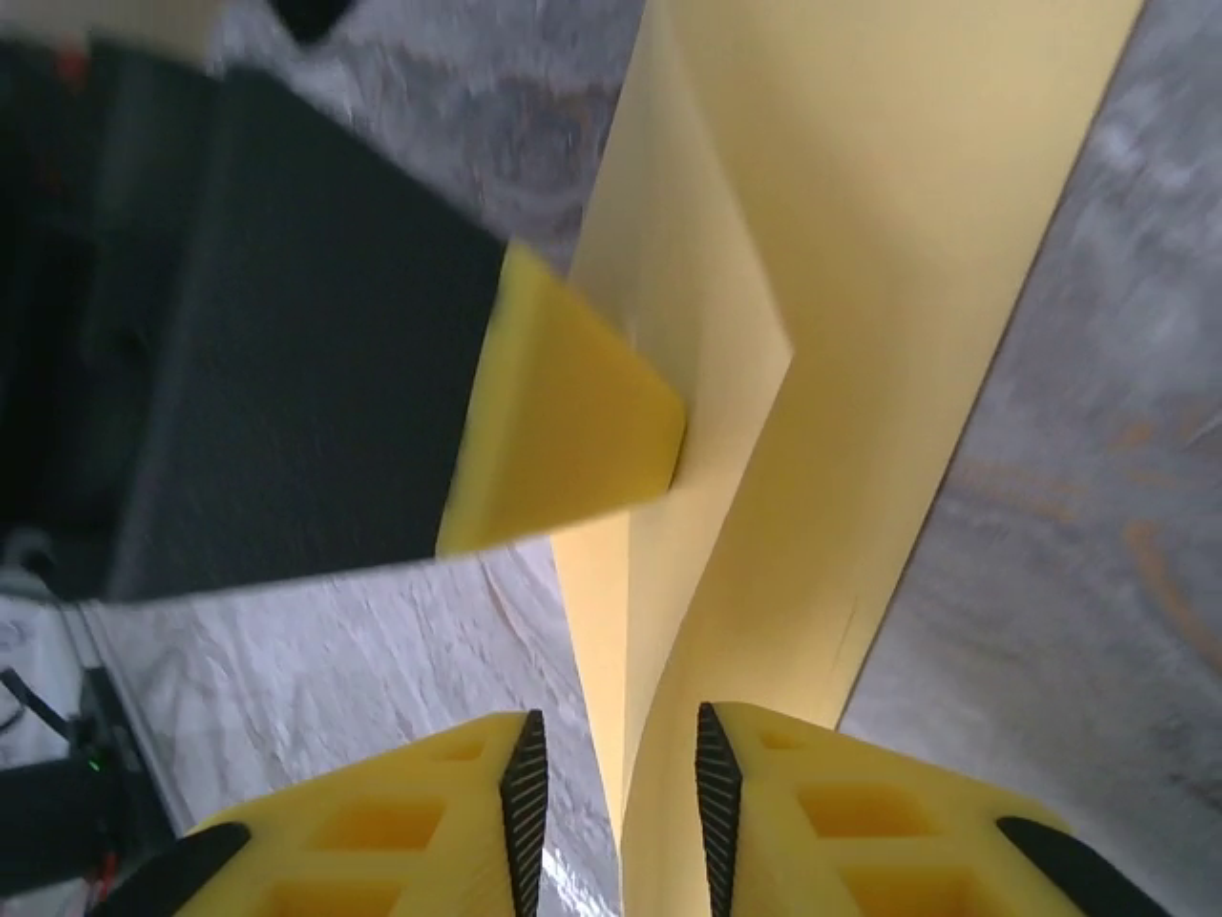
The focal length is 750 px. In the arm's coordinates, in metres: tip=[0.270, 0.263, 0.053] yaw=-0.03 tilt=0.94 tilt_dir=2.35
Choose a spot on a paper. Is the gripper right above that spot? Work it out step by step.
Paper: at (898, 228)
Going straight down, the gripper lands at: (796, 698)
Gap right in the picture ≈ 0.024 m
Gap up in the picture ≈ 0.072 m
Picture right, in the arm's axes = (cos(yaw), sin(yaw)) = (cos(-0.03), sin(-0.03)) = (1.000, -0.030)
Picture up, in the arm's axes = (-sin(yaw), cos(yaw)) = (0.030, 1.000)
Move = gap right × picture right + gap up × picture up = 0.024 × (1.000, -0.030) + 0.072 × (0.030, 1.000) = (0.026, 0.071) m
Target = tip + move = (0.270, 0.263) + (0.026, 0.071) = (0.296, 0.334) m
Length of the move = √(0.026² + 0.071²) = 0.076 m
Lined up (within 0.02 m)? 0.076 ≥ 0.02, so no
